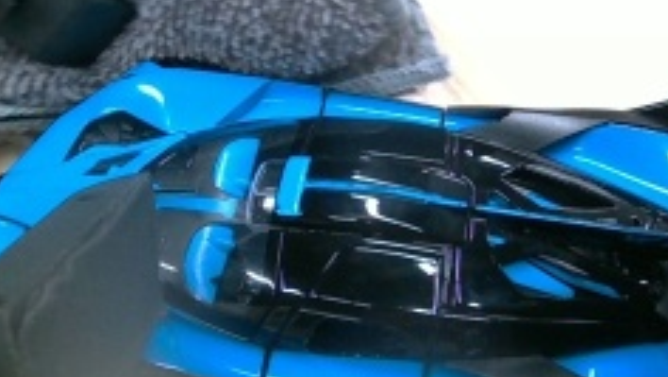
Of point (442,202) and point (41,352), which one is farther from the camera?
=> point (442,202)
How far is point (496,216) from me, looking through this camera? A rough figure will do.
=> around 10 cm
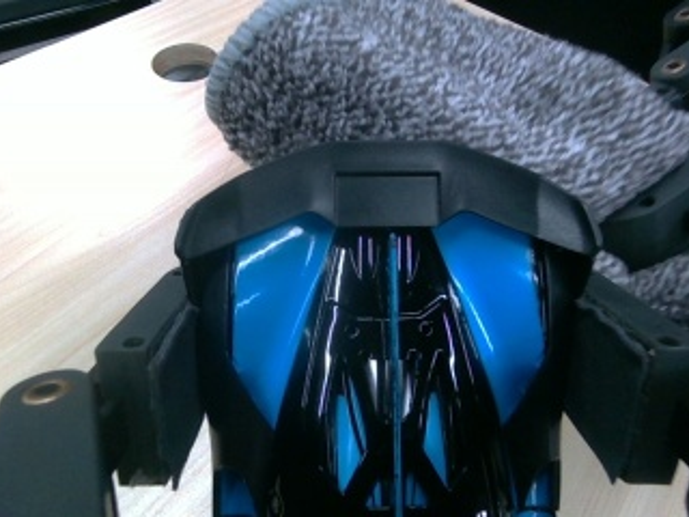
Of point (158,401) and point (145,72), which one is farther from the camera?
=> point (145,72)
How far is point (388,266) from me, looking through this camera? A rough figure will do.
=> around 7 cm
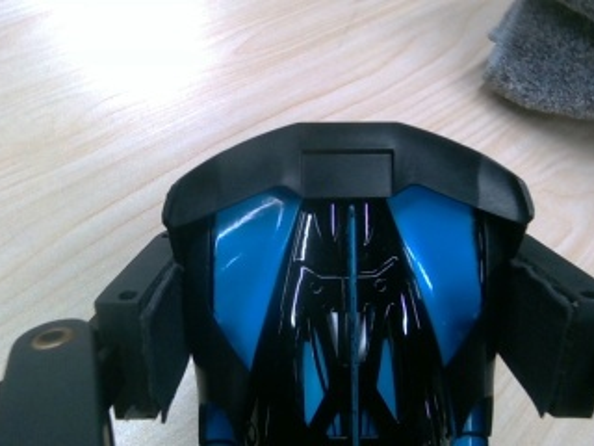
Of point (238,257) and point (541,181), which one is farther from the camera?
=> point (541,181)
How far is point (36,255) from me, looking through this camera? A rough figure will do.
=> around 16 cm
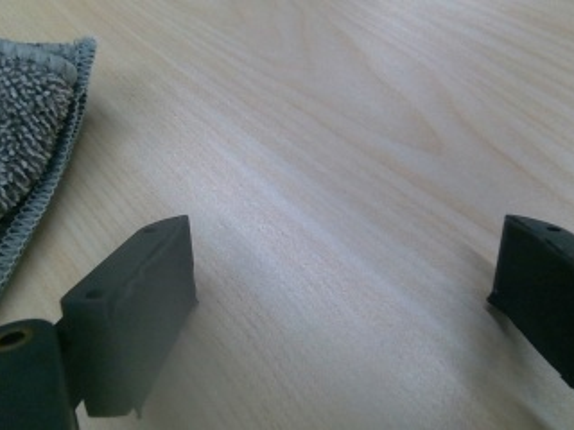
Of point (320,167) and point (191,77), which one is farther from the camera?
=> point (191,77)
How far is point (549,171) from me, looking through this camera? A rough figure will do.
=> around 12 cm
